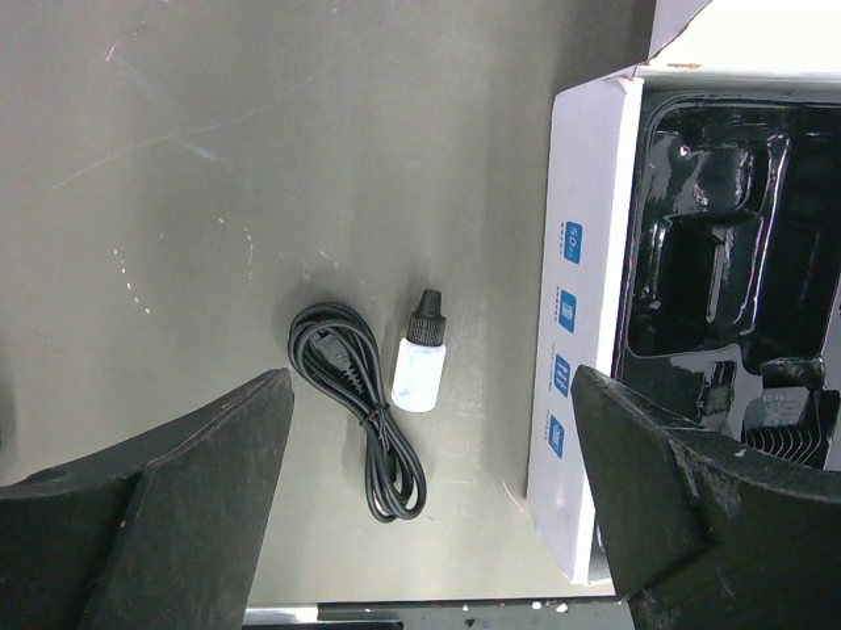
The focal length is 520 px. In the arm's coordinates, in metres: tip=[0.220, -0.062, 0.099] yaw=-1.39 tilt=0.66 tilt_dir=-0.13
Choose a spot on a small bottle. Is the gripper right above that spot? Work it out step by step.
Small bottle: pixel (422, 351)
Where the gripper would land: (388, 312)
Gap right in the image ≈ 0.012 m
Gap up in the image ≈ -0.014 m
Image right, in the arm's axes = (cos(yaw), sin(yaw)) = (cos(-1.39), sin(-1.39)) = (0.180, -0.984)
Image up, in the arm's axes = (-sin(yaw), cos(yaw)) = (0.984, 0.180)
Move = gap right × image right + gap up × image up = 0.012 × (0.180, -0.984) + (-0.014) × (0.984, 0.180) = (-0.012, -0.014) m
Target = tip + move = (0.220, -0.062) + (-0.012, -0.014) = (0.208, -0.076) m
Distance to move = √((-0.012)² + (-0.014)²) = 0.018 m
Lined up (within 0.02 m)? 0.018 < 0.02, so yes
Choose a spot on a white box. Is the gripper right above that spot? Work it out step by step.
White box: pixel (707, 42)
Where the gripper would land: (388, 312)
Gap right in the image ≈ 0.091 m
Gap up in the image ≈ 0.097 m
Image right, in the arm's axes = (cos(yaw), sin(yaw)) = (cos(-1.39), sin(-1.39)) = (0.180, -0.984)
Image up, in the arm's axes = (-sin(yaw), cos(yaw)) = (0.984, 0.180)
Move = gap right × image right + gap up × image up = 0.091 × (0.180, -0.984) + 0.097 × (0.984, 0.180) = (0.112, -0.072) m
Target = tip + move = (0.220, -0.062) + (0.112, -0.072) = (0.332, -0.134) m
Distance to move = √(0.112² + (-0.072)²) = 0.133 m
Lined up (within 0.02 m)? 0.133 ≥ 0.02, so no
